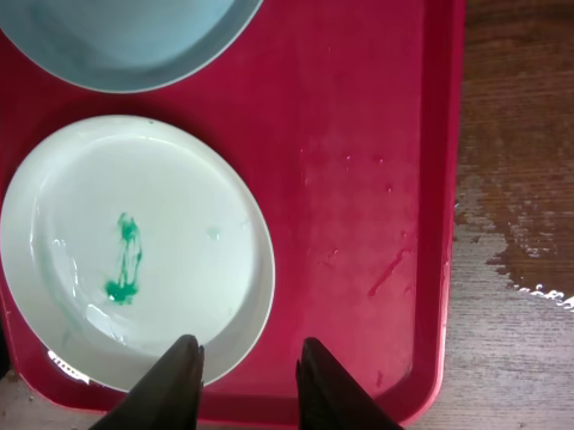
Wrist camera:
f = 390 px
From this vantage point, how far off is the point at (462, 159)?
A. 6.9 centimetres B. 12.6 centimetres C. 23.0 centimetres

C.

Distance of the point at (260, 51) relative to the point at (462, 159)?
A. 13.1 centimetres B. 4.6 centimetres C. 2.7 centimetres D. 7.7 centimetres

A.

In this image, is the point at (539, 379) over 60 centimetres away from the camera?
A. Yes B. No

B.

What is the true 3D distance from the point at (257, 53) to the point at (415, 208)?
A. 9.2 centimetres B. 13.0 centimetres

B.

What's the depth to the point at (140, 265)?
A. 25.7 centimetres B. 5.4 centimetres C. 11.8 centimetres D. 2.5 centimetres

A.

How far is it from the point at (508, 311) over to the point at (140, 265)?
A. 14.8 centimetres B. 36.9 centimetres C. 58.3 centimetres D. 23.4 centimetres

D.

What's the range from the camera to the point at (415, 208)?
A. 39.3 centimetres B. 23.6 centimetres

B.

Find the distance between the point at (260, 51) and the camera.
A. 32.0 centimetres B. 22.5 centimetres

B.

